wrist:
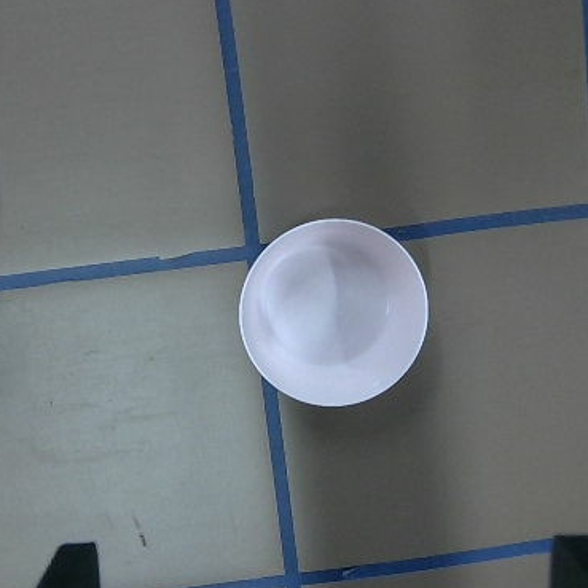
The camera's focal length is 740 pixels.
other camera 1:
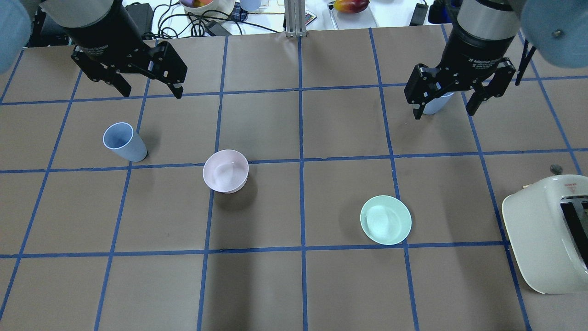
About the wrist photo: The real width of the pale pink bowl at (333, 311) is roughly 12.1 cm.
